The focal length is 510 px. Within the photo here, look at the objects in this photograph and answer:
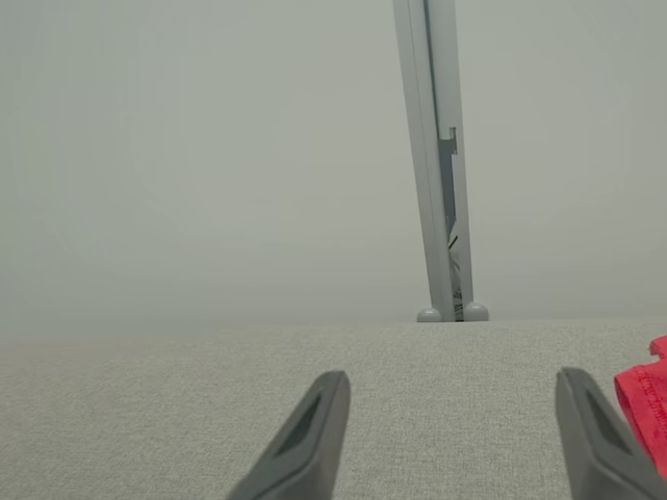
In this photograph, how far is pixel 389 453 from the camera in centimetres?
31.4

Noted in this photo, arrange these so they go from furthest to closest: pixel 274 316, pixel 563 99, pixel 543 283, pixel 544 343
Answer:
pixel 274 316, pixel 543 283, pixel 563 99, pixel 544 343

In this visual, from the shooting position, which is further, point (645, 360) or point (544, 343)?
point (544, 343)

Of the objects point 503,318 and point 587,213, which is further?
point 503,318

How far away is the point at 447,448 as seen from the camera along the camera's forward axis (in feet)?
1.005

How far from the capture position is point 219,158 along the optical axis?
2.716 ft

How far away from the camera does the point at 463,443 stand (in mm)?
307

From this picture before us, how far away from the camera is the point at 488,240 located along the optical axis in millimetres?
753

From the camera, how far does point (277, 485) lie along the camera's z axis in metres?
0.075

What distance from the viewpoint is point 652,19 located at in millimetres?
597

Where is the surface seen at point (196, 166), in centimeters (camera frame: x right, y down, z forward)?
(-19.5, -11.7, 84.4)

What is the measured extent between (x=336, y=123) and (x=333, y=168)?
6.2 centimetres

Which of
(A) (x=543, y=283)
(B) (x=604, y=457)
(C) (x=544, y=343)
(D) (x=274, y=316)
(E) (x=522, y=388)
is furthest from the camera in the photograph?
(D) (x=274, y=316)

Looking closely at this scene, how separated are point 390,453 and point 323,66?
0.565 meters

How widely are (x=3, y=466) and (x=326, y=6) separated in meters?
0.604

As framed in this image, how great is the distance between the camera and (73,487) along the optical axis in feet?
1.153

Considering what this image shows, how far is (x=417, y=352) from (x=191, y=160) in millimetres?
534

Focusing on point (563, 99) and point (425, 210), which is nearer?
point (563, 99)

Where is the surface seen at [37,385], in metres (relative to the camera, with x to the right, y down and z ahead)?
(-0.269, 0.127, 0.518)

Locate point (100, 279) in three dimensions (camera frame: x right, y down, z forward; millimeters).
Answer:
(-387, 56, 968)

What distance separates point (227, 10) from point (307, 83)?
128mm

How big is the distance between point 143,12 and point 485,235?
0.543 metres

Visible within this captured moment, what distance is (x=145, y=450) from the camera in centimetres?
37.3
